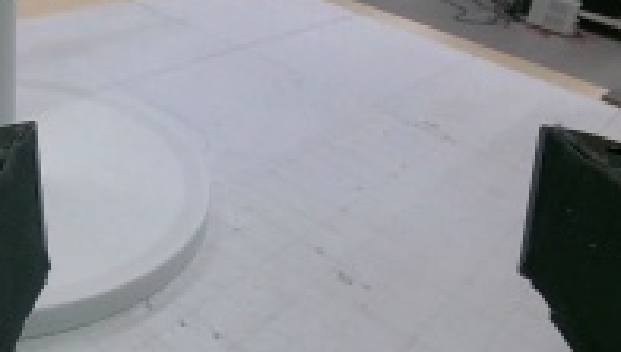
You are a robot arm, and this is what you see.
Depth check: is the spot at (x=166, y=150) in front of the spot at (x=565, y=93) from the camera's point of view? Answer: Yes
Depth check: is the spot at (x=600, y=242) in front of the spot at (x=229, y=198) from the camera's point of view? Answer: Yes
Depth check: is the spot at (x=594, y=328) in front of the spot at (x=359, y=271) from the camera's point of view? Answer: Yes
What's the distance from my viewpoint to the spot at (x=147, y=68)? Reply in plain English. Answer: Looks like 47.7 cm.
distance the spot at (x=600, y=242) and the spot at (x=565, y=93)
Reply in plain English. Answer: Roughly 55.1 cm in a straight line.
